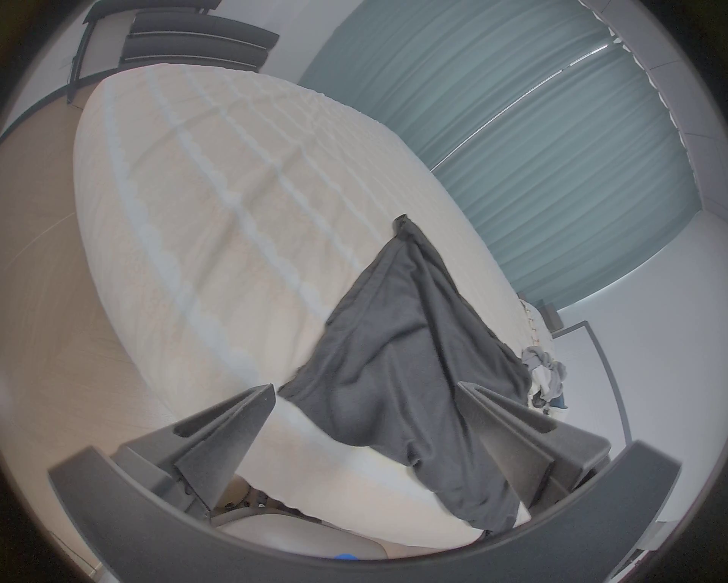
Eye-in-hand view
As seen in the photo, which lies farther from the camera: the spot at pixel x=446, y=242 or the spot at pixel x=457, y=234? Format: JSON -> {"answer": "spot at pixel x=457, y=234"}
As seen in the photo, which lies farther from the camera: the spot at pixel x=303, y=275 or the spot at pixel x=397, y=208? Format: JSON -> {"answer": "spot at pixel x=397, y=208"}
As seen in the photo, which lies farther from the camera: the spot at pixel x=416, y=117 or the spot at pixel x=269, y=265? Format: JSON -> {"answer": "spot at pixel x=416, y=117"}
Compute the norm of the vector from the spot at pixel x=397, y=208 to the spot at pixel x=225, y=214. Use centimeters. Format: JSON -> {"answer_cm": 30.7}
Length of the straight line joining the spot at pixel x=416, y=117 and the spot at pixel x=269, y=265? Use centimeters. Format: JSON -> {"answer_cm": 176.6}
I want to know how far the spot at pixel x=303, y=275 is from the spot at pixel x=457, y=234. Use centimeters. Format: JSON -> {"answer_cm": 65.0}
